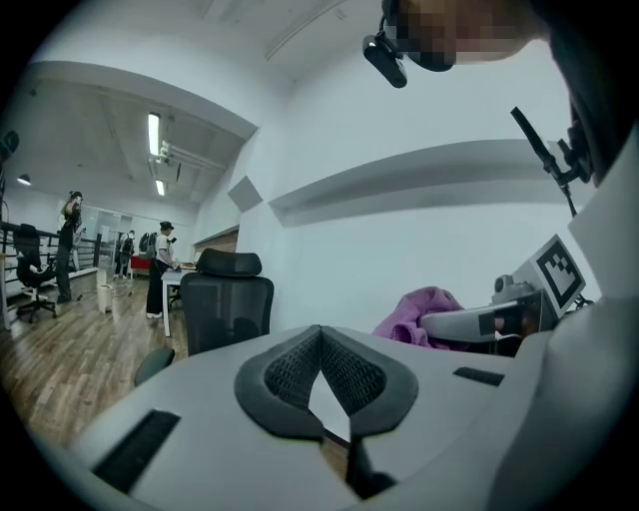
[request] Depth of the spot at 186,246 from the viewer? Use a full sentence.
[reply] The spot at 186,246 has a depth from the camera of 150.2 inches.
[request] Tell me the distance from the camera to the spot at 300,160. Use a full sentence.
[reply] The estimated depth of the spot at 300,160 from the camera is 32.9 inches.
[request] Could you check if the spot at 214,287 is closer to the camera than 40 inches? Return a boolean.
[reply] true
